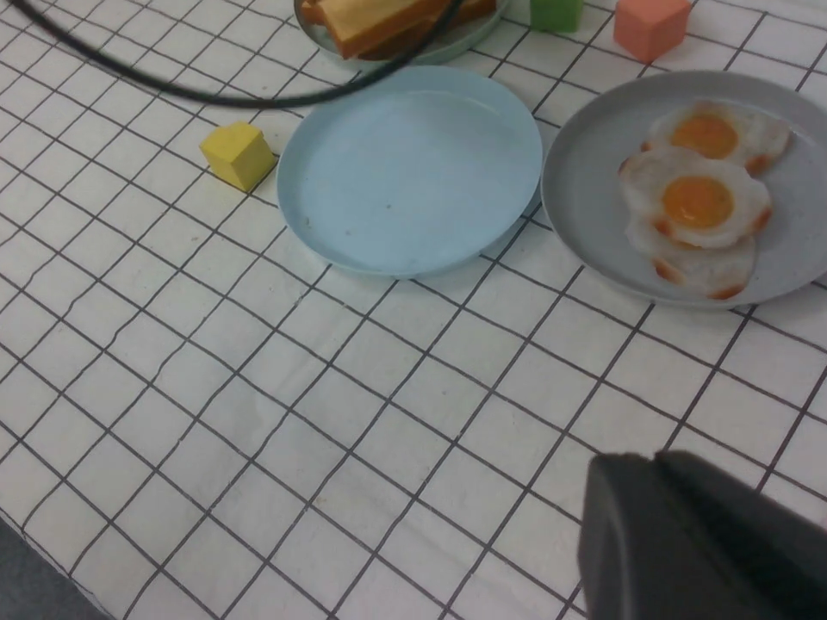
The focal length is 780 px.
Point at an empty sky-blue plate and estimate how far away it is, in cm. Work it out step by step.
Location: (412, 171)
Edge pixels: (291, 230), (534, 121)
Apparent size = √((534 - 291)² + (230 - 121)²) = 266 px
Physical size ≈ 18.4 cm
Depth = focal length · physical size / apparent size = 780 · 18.4 / 266 = 54.0 cm
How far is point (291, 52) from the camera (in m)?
0.656
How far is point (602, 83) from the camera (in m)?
0.562
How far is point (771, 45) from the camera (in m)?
0.547
